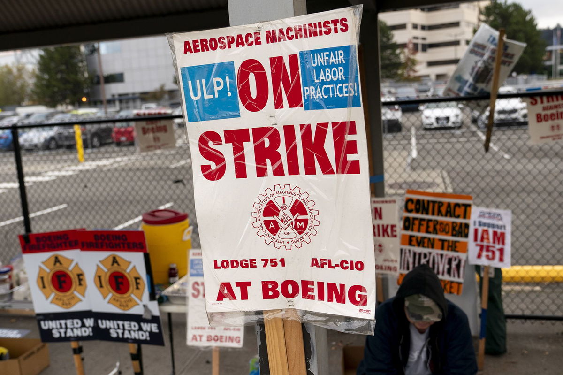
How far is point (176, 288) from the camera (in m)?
3.69
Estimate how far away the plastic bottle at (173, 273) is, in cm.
391.4
